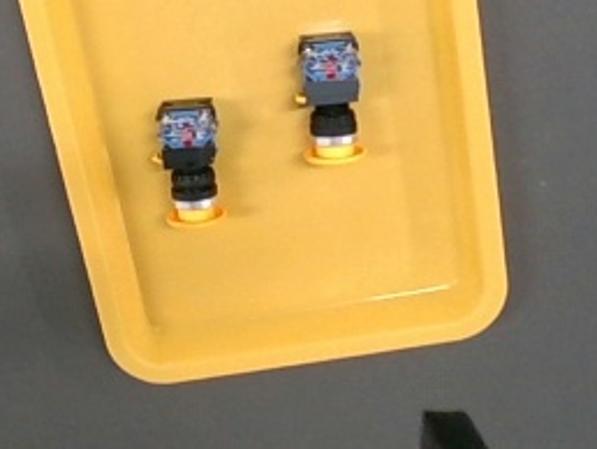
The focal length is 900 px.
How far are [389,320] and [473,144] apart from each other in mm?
134

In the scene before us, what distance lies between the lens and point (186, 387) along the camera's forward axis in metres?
0.654

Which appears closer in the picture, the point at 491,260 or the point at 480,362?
the point at 491,260

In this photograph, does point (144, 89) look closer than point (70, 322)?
Yes

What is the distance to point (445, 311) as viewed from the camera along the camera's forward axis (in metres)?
0.622

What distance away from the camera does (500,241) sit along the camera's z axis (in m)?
0.598

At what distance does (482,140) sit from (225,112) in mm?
162

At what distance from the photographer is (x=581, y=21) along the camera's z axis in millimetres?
568

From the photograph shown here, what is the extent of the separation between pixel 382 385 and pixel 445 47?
247mm

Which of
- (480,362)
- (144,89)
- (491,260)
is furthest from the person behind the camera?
(480,362)

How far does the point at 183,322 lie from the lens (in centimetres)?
63.1

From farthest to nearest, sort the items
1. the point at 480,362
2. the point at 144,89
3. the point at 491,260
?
1. the point at 480,362
2. the point at 491,260
3. the point at 144,89

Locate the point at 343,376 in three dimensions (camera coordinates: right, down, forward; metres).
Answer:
(0.030, 0.106, 0.657)

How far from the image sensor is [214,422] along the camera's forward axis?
66.6 centimetres

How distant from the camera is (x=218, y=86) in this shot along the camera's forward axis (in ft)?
1.862

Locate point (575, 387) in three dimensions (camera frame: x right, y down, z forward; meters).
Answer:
(0.192, 0.113, 0.669)

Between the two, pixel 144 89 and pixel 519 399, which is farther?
pixel 519 399

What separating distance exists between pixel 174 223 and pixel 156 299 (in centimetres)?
7.2

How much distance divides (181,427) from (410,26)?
1.082 feet

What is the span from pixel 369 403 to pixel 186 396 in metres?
0.131

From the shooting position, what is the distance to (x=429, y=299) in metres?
0.630

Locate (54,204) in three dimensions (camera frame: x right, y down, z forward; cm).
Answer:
(-16.5, -1.3, 59.4)

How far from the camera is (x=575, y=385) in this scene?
0.669 metres
